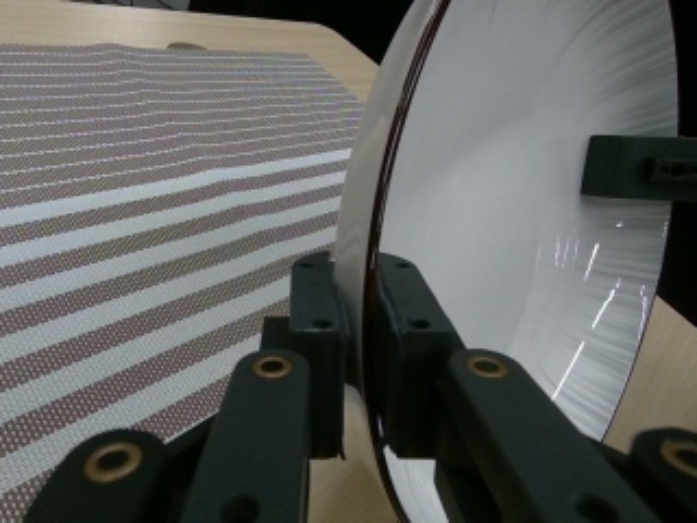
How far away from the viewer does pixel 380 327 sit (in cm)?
8.6

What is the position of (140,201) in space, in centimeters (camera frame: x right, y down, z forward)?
(-11.6, -3.3, 25.5)

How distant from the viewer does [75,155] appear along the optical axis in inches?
10.11

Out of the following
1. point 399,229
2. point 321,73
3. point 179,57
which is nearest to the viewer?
point 399,229

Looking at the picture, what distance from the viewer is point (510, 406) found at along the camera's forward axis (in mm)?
63

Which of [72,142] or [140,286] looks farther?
[72,142]

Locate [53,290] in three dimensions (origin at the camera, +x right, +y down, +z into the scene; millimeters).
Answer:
(-129, 13, 196)

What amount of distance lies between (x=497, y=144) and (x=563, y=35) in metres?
0.041

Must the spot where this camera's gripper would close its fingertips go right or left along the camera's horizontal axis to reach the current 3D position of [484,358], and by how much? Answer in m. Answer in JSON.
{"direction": "right", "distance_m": 0.020}

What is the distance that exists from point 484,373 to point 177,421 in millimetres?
151

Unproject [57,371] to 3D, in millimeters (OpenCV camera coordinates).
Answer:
(-113, 43, 175)

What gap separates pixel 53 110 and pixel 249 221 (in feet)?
0.454

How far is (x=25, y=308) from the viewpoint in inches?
7.31

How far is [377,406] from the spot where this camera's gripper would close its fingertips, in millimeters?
33

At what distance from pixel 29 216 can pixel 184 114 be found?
0.477ft

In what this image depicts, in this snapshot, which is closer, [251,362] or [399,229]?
[251,362]

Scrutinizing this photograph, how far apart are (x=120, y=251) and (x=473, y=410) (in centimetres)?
21.0

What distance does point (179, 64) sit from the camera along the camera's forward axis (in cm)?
37.4

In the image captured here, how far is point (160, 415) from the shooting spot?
0.182m

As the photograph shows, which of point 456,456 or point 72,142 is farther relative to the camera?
point 72,142

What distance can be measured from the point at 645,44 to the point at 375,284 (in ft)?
0.554

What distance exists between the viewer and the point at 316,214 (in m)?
0.316

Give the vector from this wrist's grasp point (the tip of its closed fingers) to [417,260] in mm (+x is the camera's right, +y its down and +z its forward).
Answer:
(21, -8, 40)

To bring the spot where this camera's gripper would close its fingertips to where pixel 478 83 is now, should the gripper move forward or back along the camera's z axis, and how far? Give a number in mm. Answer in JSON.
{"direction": "forward", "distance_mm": 30}

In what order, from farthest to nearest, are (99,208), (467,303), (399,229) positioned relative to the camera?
(99,208)
(467,303)
(399,229)

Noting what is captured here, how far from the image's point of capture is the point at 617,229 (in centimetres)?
21.8

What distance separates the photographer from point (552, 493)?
4.9cm
